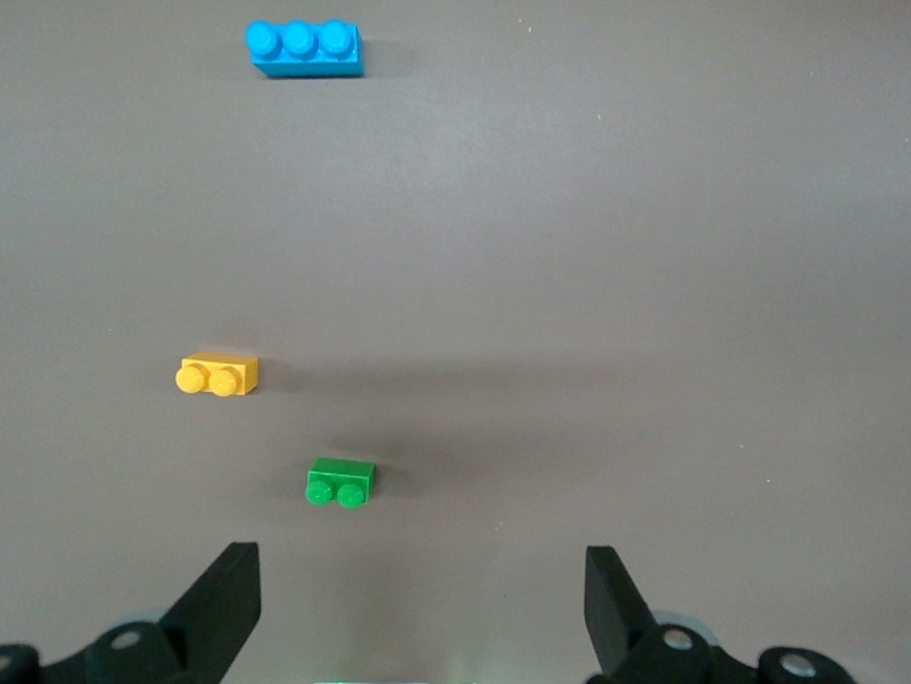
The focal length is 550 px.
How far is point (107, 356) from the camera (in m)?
0.57
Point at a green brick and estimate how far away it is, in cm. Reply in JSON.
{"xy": [339, 480], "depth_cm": 56.3}
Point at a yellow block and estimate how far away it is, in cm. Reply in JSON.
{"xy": [207, 371], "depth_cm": 53.6}
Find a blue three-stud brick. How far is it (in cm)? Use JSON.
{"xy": [299, 49], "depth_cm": 46.9}
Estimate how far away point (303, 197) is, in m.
0.54
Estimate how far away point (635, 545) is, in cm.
62.0
